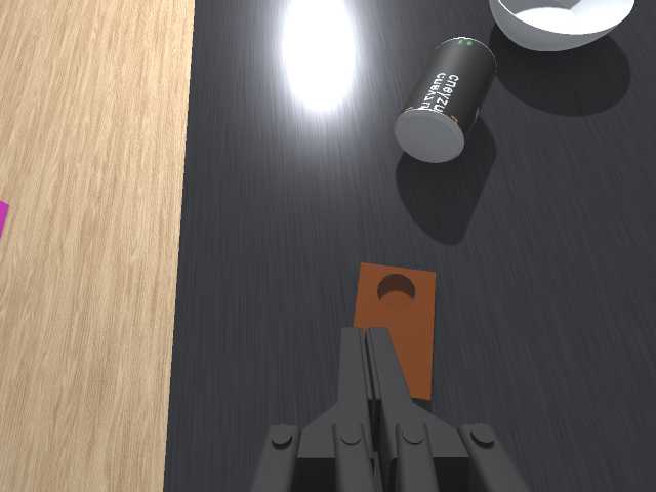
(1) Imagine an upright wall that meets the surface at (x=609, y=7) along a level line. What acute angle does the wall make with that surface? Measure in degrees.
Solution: 33 degrees
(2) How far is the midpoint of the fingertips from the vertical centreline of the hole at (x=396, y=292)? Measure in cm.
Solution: 7.6 cm
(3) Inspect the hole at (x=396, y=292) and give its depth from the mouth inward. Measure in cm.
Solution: 1.1 cm
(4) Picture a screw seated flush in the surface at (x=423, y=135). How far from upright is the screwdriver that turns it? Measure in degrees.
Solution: 90 degrees
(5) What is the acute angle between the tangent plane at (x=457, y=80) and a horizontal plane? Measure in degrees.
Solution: 6 degrees
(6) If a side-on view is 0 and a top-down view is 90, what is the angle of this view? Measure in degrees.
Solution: 70 degrees
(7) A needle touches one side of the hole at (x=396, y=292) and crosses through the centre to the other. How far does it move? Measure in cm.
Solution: 3.6 cm
